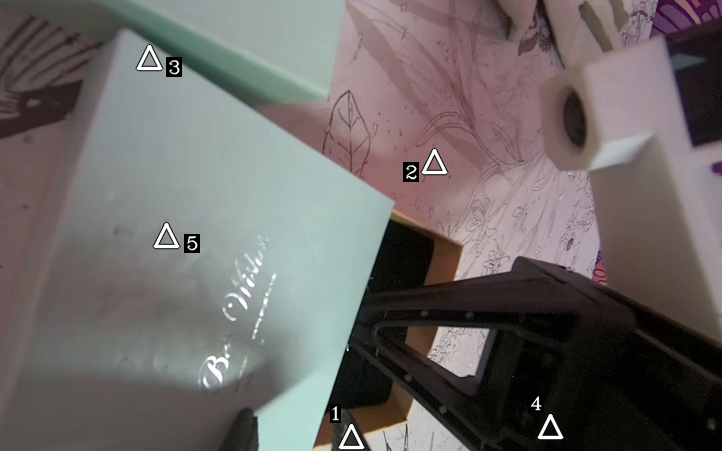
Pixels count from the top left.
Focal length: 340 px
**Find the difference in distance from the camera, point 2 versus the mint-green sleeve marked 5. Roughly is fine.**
14 cm

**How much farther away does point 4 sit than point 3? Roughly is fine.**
6 cm

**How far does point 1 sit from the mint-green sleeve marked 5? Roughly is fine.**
6 cm

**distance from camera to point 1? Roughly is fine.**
8 cm

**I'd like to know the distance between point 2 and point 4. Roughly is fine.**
13 cm

